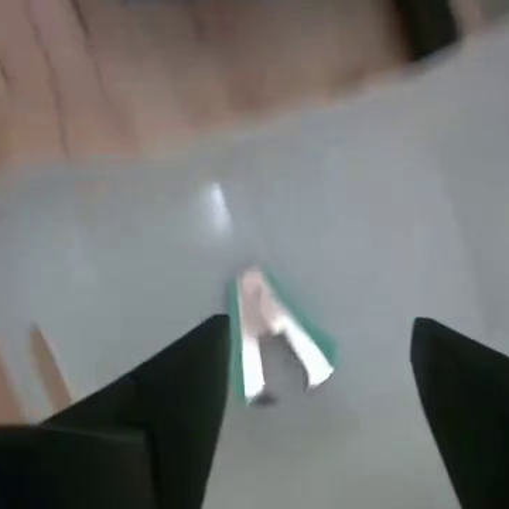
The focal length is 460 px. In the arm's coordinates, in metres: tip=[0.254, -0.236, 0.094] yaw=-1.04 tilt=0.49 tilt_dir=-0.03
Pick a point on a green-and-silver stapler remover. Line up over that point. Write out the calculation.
Green-and-silver stapler remover: pixel (255, 308)
Spot straight below the gripper: (244, 310)
Gap right in the picture ≈ 0.005 m
Gap up in the picture ≈ 0.001 m
Picture right, in the arm's axes = (cos(yaw), sin(yaw)) = (cos(-1.04), sin(-1.04)) = (0.506, -0.862)
Picture up, in the arm's axes = (-sin(yaw), cos(yaw)) = (0.862, 0.506)
Move = gap right × picture right + gap up × picture up = 0.005 × (0.506, -0.862) + 0.001 × (0.862, 0.506) = (0.003, -0.004) m
New position = tip + move = (0.254, -0.236) + (0.003, -0.004) = (0.257, -0.240) m
Distance to move = √(0.003² + (-0.004)²) = 0.005 m
Lined up to begin with (within 0.02 m)? 0.005 < 0.02, so yes
